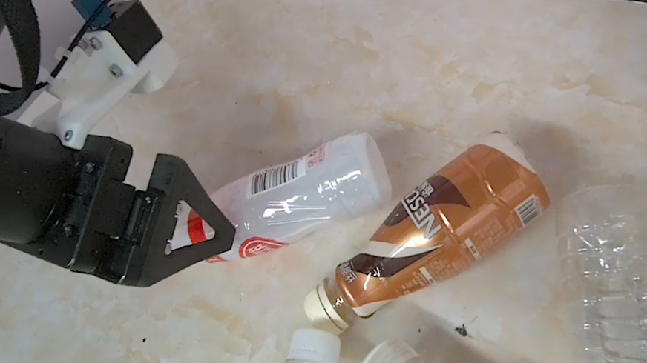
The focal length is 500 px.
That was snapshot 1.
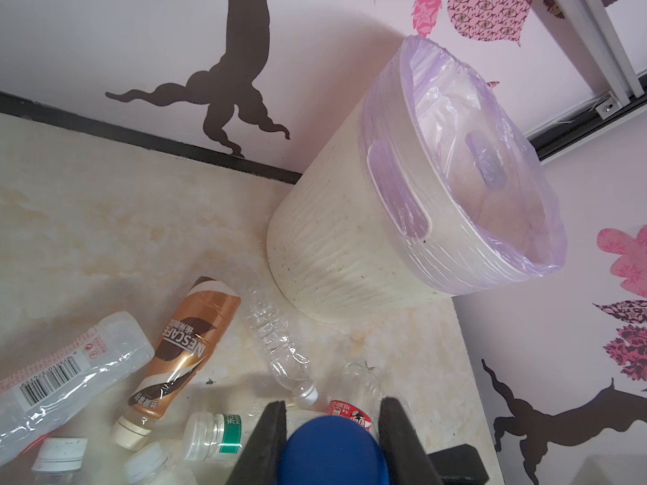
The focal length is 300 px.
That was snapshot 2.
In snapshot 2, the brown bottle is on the left.
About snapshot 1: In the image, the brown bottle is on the right.
